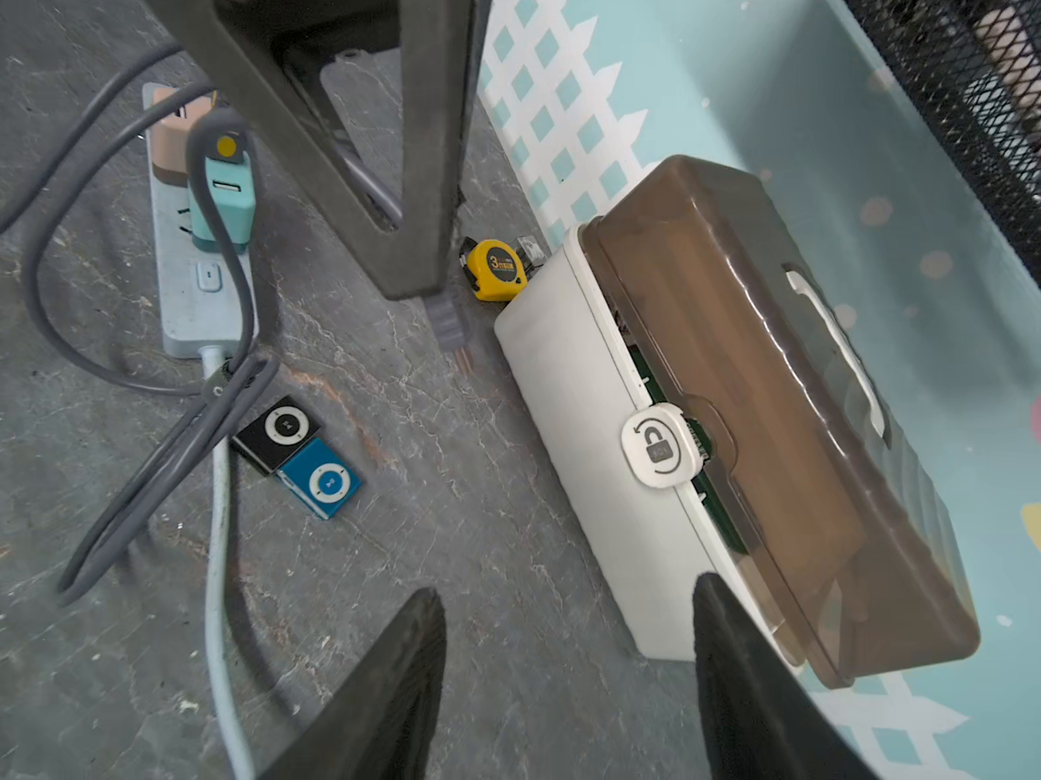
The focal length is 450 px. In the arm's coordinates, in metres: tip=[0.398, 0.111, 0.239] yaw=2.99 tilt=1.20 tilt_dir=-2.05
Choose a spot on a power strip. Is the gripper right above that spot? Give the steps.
Power strip: at (197, 312)
Where the gripper would land: (285, 668)
Offset right in the image ~ -0.105 m
Offset up in the image ~ 0.153 m
Image right, in the arm's axes = (cos(yaw), sin(yaw)) = (cos(2.99), sin(2.99)) = (-0.989, 0.151)
Image up, in the arm's axes = (-sin(yaw), cos(yaw)) = (-0.151, -0.989)
Move = offset right * image right + offset up * image up = -0.105 * (-0.989, 0.151) + 0.153 * (-0.151, -0.989) = (0.081, -0.167) m
Target = tip + move = (0.398, 0.111) + (0.081, -0.167) = (0.479, -0.056) m
Length of the move = sqrt(0.081**2 + (-0.167)**2) = 0.186 m
Lined up (within 0.02 m)? 0.186 >= 0.02, so no
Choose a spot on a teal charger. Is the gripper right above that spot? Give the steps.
Teal charger: at (223, 202)
Where the gripper would land: (285, 668)
Offset right in the image ~ -0.113 m
Offset up in the image ~ 0.192 m
Image right, in the arm's axes = (cos(yaw), sin(yaw)) = (cos(2.99), sin(2.99)) = (-0.989, 0.151)
Image up, in the arm's axes = (-sin(yaw), cos(yaw)) = (-0.151, -0.989)
Move = offset right * image right + offset up * image up = -0.113 * (-0.989, 0.151) + 0.192 * (-0.151, -0.989) = (0.083, -0.207) m
Target = tip + move = (0.398, 0.111) + (0.083, -0.207) = (0.481, -0.096) m
Length of the move = sqrt(0.083**2 + (-0.207)**2) = 0.223 m
Lined up (within 0.02 m)? 0.223 >= 0.02, so no
